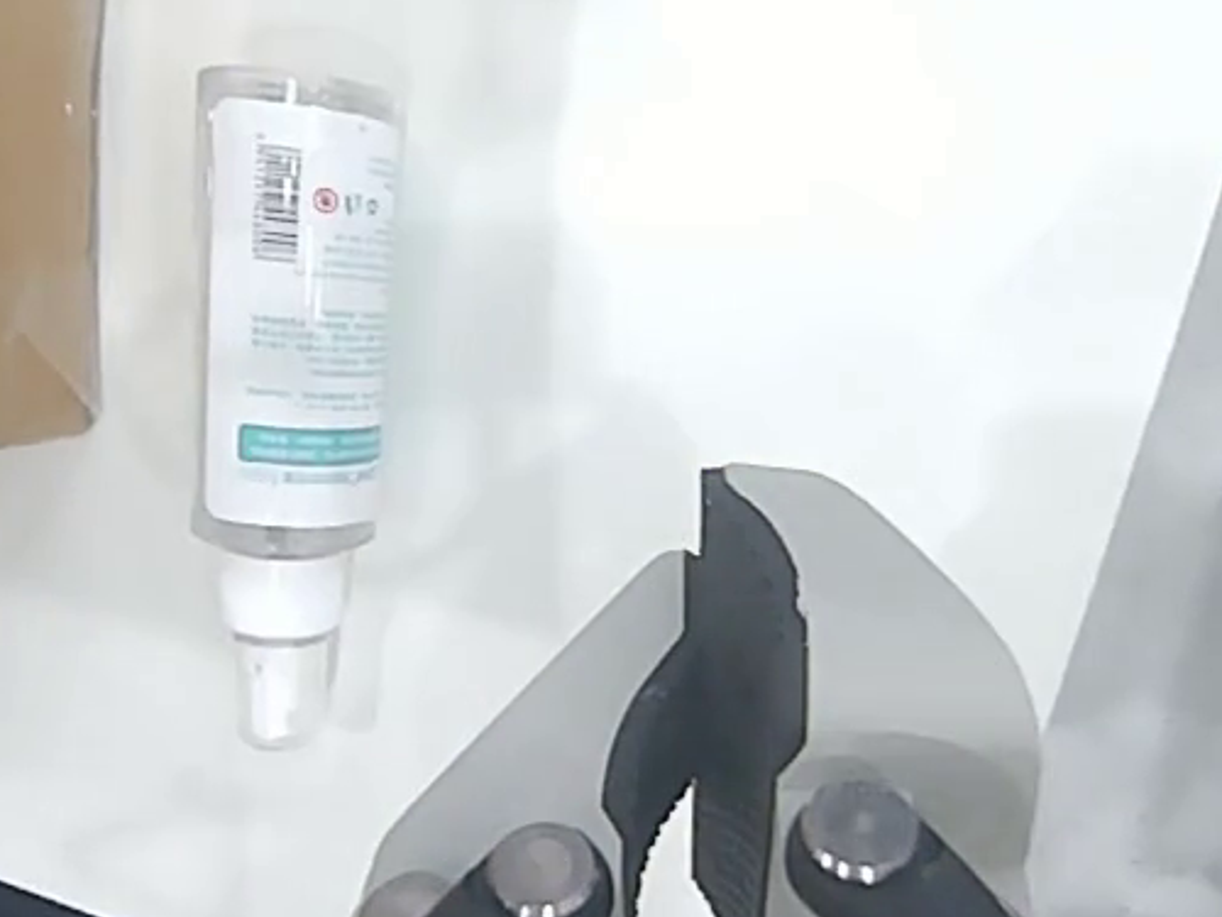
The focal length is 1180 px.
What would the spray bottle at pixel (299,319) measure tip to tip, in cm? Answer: 14.1
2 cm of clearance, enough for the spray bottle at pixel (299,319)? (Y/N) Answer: N.
